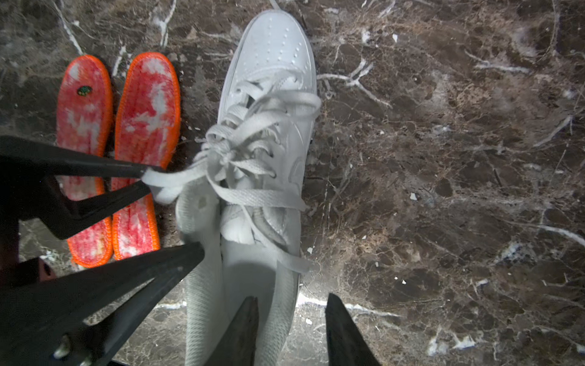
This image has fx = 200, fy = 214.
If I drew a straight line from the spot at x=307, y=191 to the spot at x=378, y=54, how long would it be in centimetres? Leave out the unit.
15.6
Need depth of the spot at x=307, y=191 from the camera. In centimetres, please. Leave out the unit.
21.7
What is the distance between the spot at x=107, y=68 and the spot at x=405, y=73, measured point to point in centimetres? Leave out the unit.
35.1
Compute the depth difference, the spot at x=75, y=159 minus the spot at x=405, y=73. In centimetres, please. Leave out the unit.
-9.1
